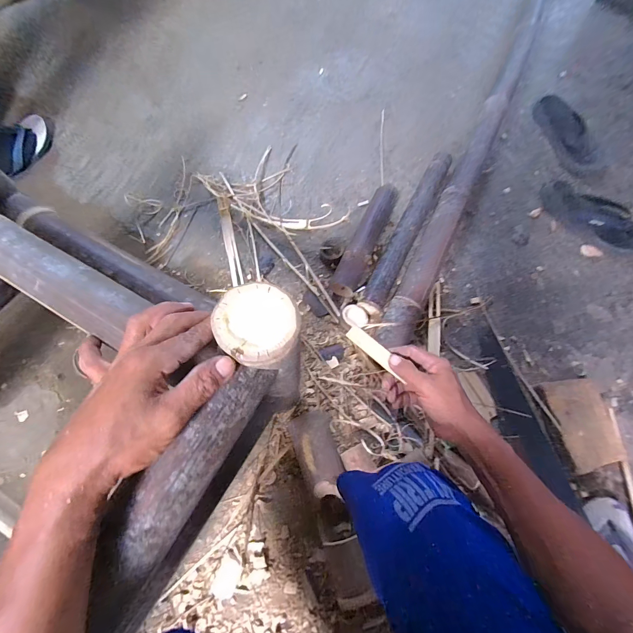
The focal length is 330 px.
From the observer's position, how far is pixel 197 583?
0.571 meters

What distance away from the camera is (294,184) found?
87.0cm

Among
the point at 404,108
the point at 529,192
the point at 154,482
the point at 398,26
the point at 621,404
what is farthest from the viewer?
the point at 398,26

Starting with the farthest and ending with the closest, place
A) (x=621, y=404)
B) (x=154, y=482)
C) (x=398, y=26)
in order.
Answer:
1. (x=398, y=26)
2. (x=621, y=404)
3. (x=154, y=482)

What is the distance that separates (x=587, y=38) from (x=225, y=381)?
153.1 centimetres

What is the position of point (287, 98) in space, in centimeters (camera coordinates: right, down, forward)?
(-8.6, -63.9, 96.0)

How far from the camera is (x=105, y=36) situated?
1012 mm

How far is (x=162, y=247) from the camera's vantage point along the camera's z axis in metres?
0.797

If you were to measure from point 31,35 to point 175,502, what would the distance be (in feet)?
4.719

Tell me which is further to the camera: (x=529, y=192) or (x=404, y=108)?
(x=404, y=108)

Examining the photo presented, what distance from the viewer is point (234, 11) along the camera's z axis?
3.454ft

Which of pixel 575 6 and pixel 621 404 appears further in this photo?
pixel 575 6

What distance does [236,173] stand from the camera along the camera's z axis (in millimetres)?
883

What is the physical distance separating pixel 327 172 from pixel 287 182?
111 millimetres

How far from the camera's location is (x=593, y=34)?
103.5 centimetres

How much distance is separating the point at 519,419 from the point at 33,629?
0.742m

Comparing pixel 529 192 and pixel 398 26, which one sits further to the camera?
pixel 398 26

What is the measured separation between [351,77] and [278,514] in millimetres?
1176

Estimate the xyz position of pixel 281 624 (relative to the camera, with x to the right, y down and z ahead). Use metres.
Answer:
(-0.059, 0.523, 0.557)

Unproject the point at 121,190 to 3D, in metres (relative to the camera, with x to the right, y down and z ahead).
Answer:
(-0.500, -0.322, 0.841)

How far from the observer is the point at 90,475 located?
209mm

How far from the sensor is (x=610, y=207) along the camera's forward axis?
807 mm

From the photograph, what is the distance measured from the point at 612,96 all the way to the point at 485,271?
71.9cm
